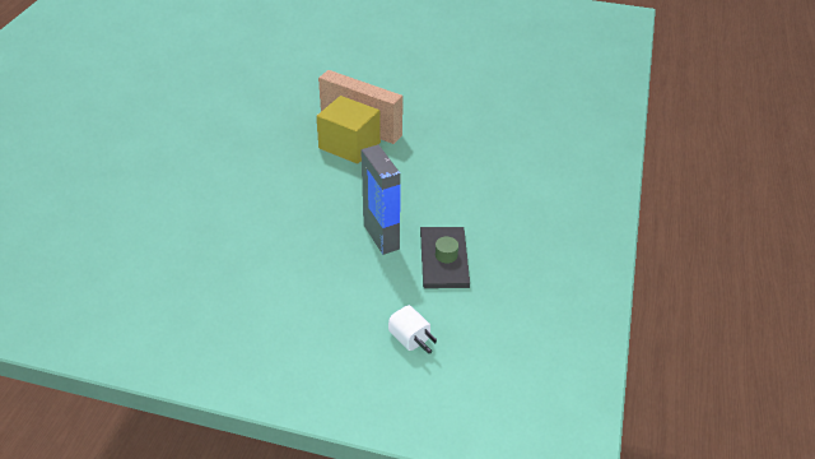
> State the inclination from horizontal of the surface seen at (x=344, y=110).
0 deg.
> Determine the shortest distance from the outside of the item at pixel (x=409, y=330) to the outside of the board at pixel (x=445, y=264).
4cm.
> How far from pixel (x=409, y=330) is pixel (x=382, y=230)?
13cm.
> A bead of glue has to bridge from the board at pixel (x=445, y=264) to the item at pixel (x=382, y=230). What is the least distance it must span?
2cm.
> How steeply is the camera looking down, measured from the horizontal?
44 deg.
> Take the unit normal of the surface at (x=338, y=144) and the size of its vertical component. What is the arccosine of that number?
90 deg.
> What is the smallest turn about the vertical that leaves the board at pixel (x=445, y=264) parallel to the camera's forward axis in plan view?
2 deg.
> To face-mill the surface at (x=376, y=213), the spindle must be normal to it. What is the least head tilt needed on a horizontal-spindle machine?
0 deg.
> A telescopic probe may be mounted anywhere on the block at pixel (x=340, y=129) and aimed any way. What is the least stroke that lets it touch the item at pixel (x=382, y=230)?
10cm.
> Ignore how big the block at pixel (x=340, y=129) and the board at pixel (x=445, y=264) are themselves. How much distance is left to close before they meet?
14cm.
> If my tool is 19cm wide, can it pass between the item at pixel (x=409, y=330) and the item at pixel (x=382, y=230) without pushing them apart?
No.
